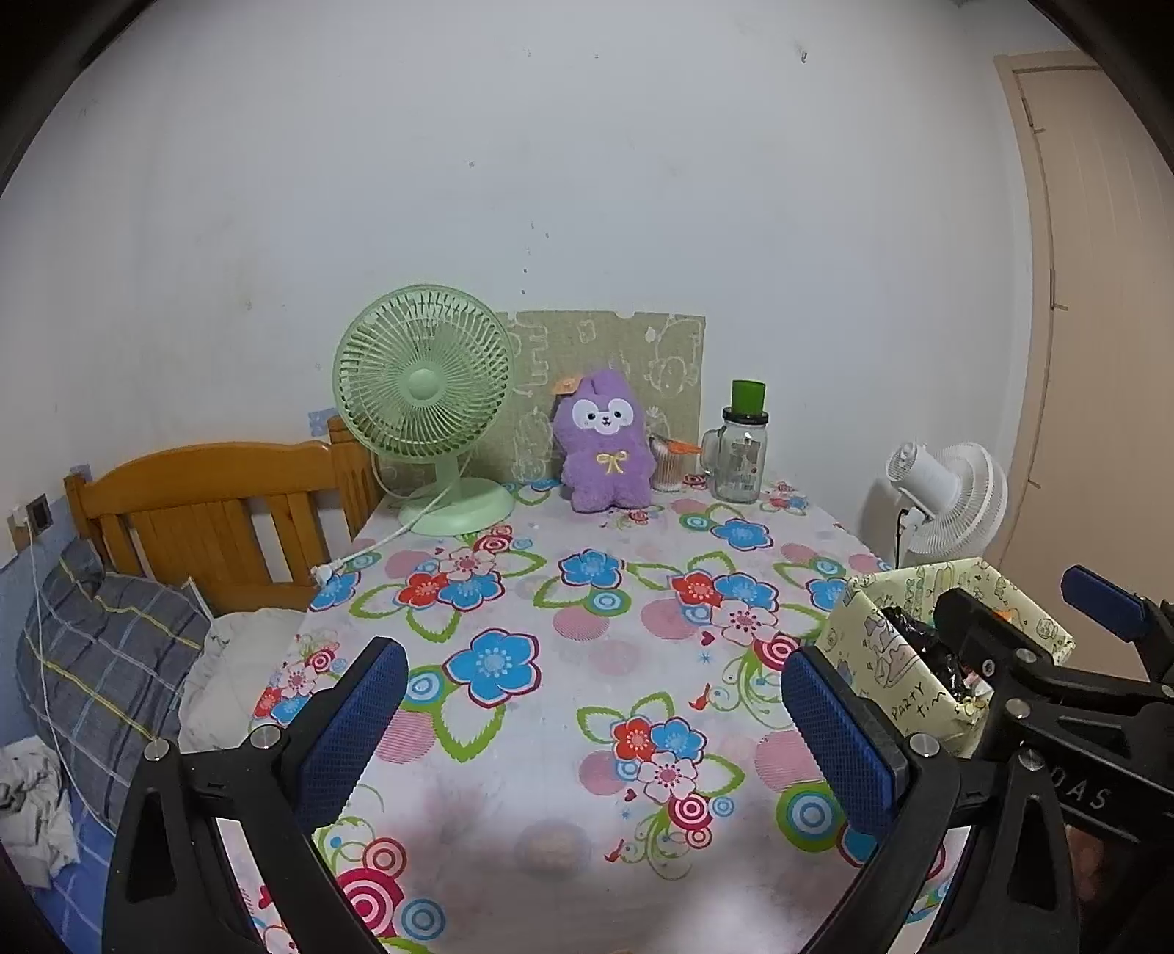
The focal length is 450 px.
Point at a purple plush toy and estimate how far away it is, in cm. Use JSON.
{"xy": [607, 450], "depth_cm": 63.6}
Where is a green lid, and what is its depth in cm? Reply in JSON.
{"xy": [748, 398], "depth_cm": 62.4}
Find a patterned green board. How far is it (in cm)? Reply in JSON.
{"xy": [645, 359], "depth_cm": 71.3}
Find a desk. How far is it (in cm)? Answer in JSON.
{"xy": [558, 705], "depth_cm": 33.0}
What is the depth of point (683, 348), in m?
0.71
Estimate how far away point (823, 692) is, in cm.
8.6
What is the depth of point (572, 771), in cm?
27.4
